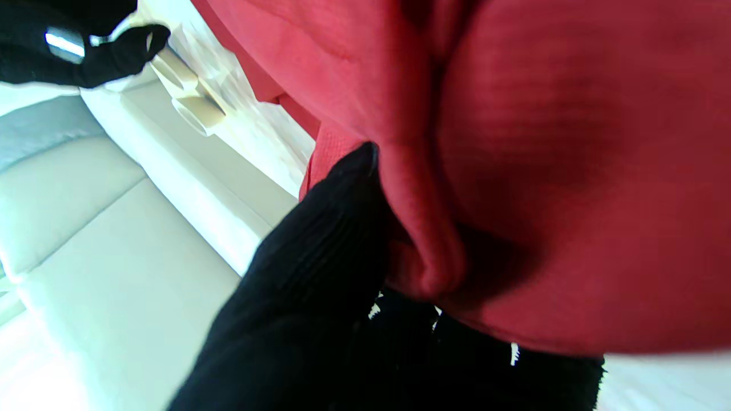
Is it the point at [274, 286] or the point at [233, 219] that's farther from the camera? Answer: the point at [233, 219]
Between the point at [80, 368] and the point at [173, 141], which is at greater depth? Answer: the point at [173, 141]
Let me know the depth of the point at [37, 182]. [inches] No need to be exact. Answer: 20in
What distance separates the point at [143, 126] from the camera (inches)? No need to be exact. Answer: 23in
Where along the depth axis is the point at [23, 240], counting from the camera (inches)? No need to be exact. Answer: 18in
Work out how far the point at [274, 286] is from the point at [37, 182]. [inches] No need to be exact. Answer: 28in
